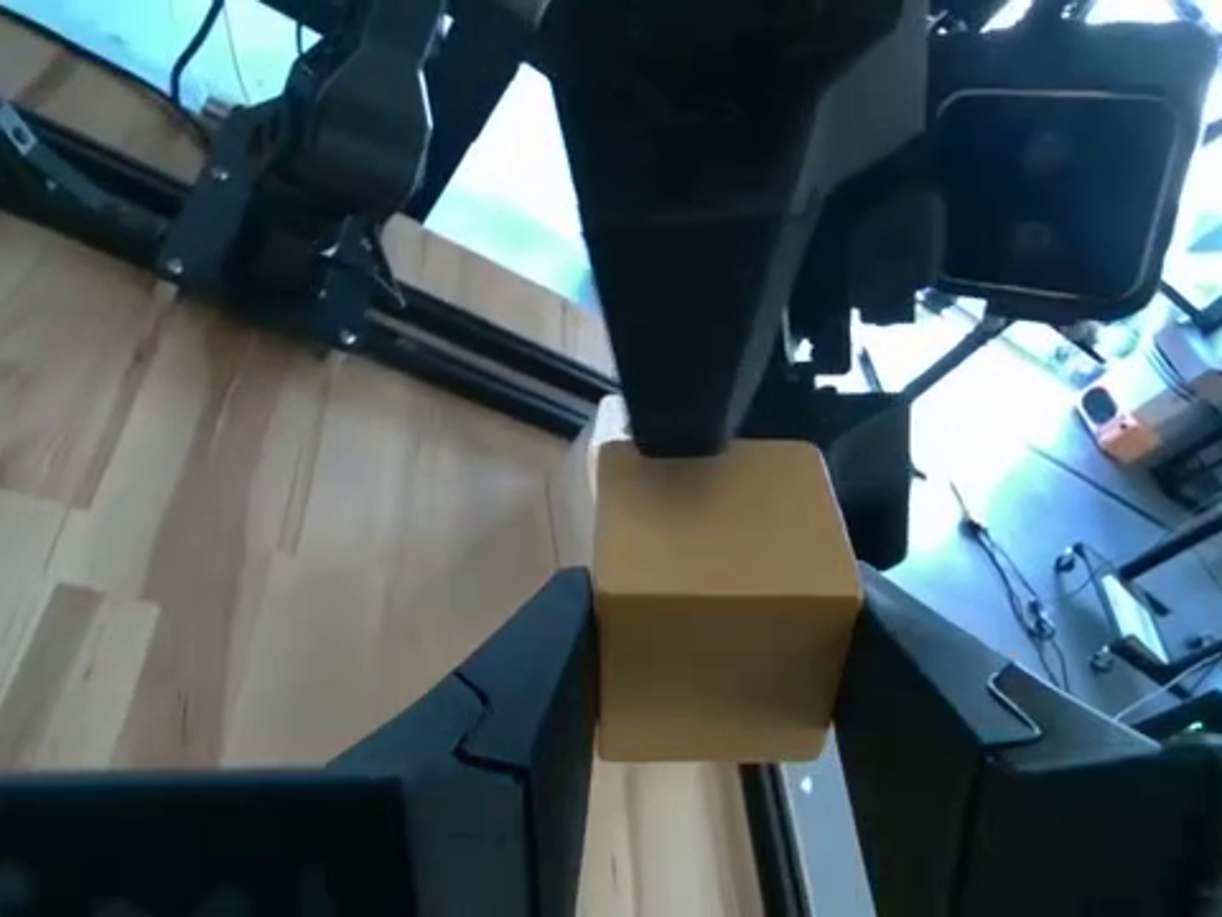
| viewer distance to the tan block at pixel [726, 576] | 92 mm |
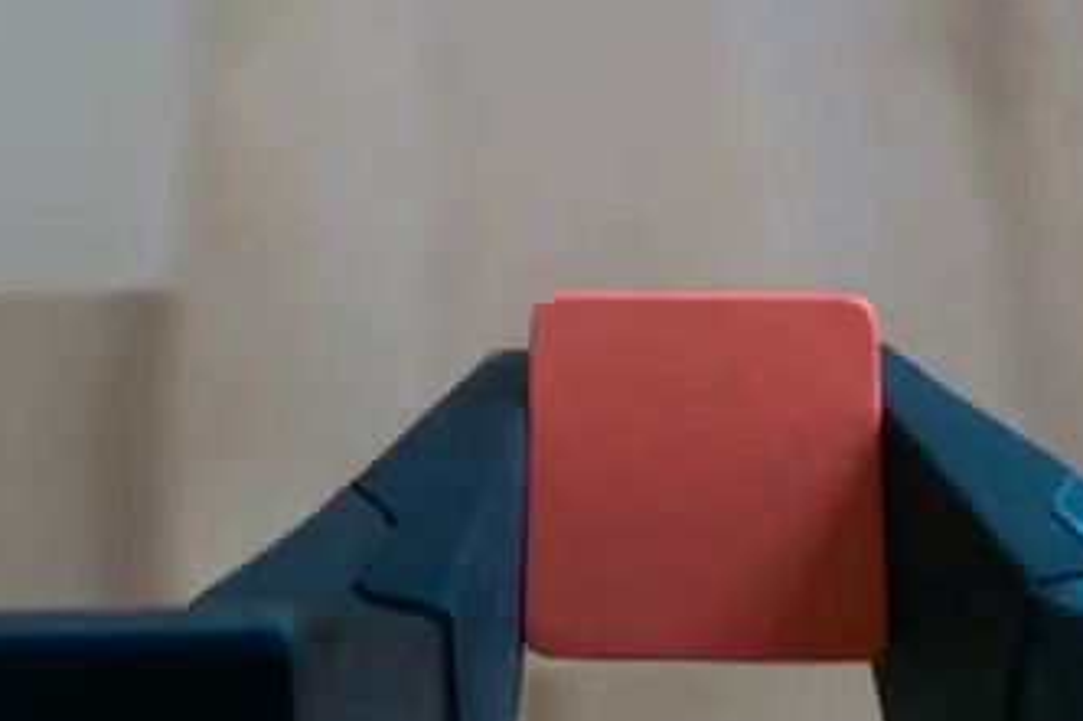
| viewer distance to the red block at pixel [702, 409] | 86 mm |
